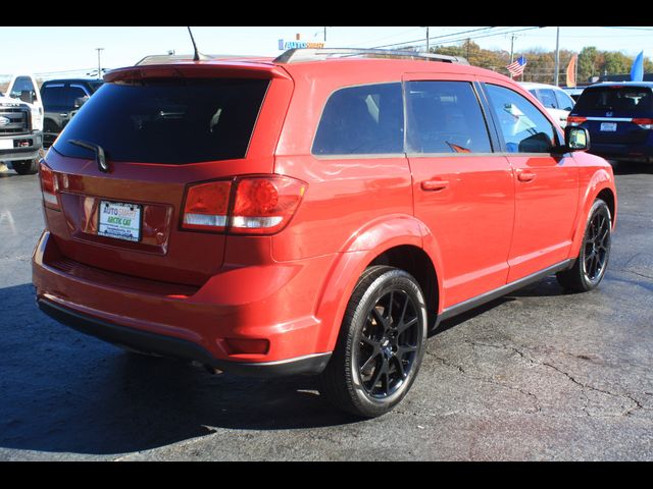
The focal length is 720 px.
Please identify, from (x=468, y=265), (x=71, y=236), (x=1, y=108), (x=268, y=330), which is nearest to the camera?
(x=268, y=330)

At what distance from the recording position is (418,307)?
3.79m

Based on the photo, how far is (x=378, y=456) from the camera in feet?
10.5

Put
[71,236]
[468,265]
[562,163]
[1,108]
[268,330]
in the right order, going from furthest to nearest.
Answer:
1. [1,108]
2. [562,163]
3. [468,265]
4. [71,236]
5. [268,330]

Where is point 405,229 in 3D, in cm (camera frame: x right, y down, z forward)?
(40, -7, 359)

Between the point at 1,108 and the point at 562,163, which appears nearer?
the point at 562,163

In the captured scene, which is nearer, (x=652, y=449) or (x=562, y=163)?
(x=652, y=449)

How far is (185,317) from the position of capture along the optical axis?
10.1 feet

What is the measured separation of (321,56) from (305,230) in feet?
3.13

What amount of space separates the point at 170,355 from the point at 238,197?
0.77m

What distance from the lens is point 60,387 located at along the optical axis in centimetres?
395

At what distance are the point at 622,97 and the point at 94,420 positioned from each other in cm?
1322

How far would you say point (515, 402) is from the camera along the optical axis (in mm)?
3775

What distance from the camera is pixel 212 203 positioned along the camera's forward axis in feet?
9.96

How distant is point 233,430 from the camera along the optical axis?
3471 millimetres

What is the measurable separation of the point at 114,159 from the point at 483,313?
305 centimetres

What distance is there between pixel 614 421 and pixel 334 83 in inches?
85.2

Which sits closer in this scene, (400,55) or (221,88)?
(221,88)

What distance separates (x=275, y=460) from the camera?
125 inches

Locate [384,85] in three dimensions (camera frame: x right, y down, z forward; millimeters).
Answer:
(301, -833, 3744)

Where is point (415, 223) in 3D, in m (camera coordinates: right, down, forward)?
(0.46, -0.11, 3.68)

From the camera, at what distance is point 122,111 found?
11.5 ft

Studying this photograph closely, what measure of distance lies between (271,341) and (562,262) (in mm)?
3078
